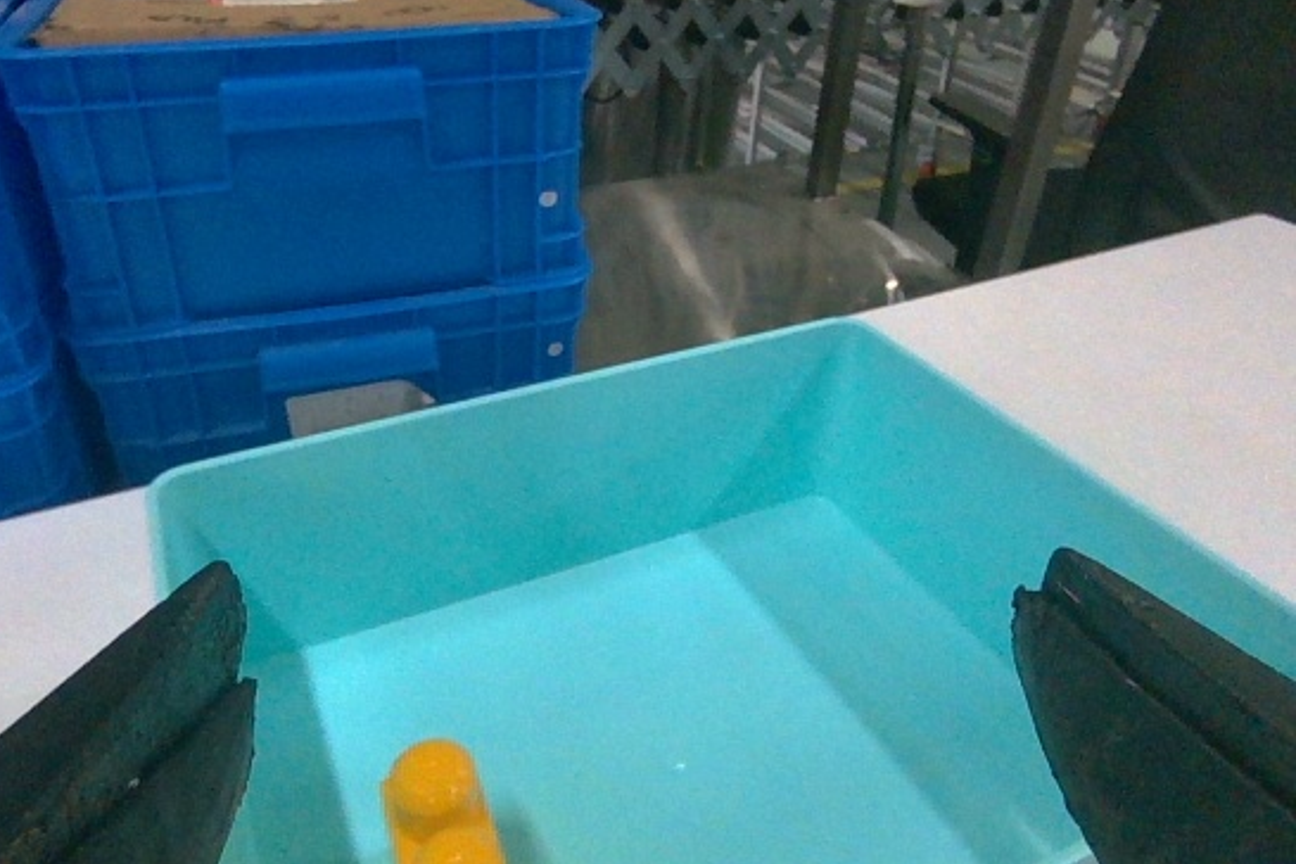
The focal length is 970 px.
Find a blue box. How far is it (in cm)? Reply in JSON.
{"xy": [233, 179], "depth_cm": 51.9}
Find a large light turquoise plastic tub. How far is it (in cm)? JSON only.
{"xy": [696, 589], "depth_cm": 43.8}
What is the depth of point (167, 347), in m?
0.55
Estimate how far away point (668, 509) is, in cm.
45.6
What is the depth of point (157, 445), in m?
0.58
